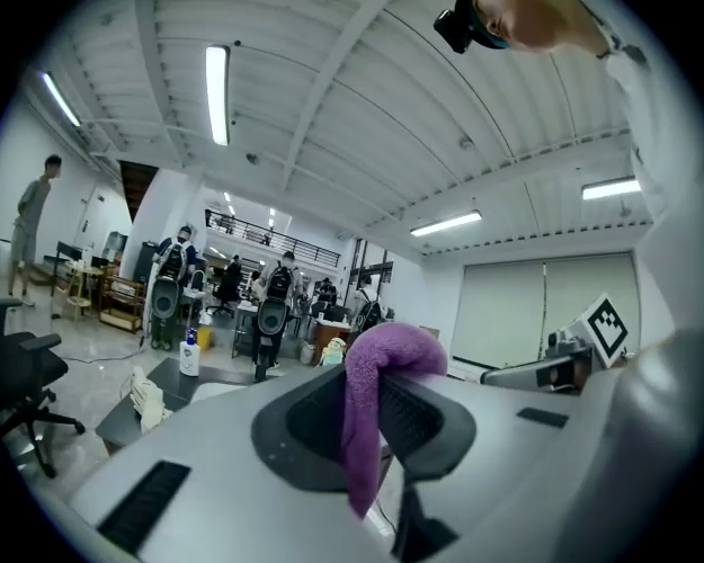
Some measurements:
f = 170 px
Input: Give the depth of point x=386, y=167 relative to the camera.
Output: Point x=386, y=167 sits about 6.2 feet away.
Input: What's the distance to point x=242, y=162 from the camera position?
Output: Point x=242, y=162 sits about 6.8 feet away.
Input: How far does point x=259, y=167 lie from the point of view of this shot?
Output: Roughly 7.1 feet from the viewpoint.
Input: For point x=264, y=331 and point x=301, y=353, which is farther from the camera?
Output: Point x=301, y=353 is further.
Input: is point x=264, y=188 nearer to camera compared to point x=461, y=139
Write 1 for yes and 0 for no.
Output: 0
